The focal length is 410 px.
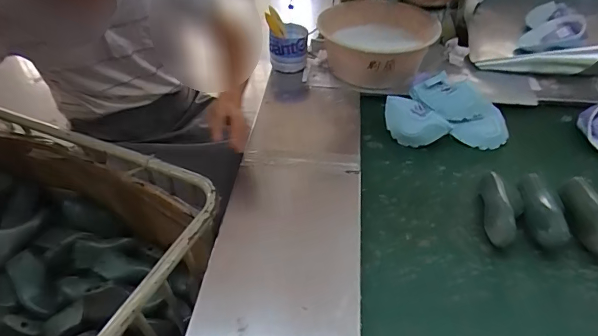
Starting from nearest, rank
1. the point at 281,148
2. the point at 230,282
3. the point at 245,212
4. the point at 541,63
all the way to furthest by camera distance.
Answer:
the point at 230,282
the point at 245,212
the point at 281,148
the point at 541,63

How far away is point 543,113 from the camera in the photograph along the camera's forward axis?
3.170 feet

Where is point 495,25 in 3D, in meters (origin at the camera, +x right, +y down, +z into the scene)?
(0.603, -0.437, 1.249)

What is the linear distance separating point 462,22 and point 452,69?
8.38 inches

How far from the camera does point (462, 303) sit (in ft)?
2.04

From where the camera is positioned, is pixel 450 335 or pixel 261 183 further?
pixel 261 183

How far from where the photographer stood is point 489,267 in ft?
2.24

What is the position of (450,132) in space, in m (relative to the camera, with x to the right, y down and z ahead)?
(0.326, -0.076, 0.881)

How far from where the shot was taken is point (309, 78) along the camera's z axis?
1.06 m

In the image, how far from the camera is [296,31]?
3.301 ft

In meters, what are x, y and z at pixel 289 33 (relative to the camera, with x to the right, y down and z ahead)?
(-0.023, -0.341, 1.034)

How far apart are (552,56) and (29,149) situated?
1.29 m

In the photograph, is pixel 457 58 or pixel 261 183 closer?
pixel 261 183

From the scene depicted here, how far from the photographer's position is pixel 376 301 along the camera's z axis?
0.62 meters

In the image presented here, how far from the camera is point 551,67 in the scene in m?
1.00

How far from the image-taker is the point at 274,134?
87.5cm

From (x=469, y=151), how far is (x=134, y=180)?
0.72 meters

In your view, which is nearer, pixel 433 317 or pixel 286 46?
pixel 433 317

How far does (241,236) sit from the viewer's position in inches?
28.73

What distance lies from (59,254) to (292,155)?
64.6 cm

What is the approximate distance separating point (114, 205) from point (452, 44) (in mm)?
959

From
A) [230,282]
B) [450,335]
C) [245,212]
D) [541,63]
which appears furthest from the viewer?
[541,63]

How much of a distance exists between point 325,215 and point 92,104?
60.2cm
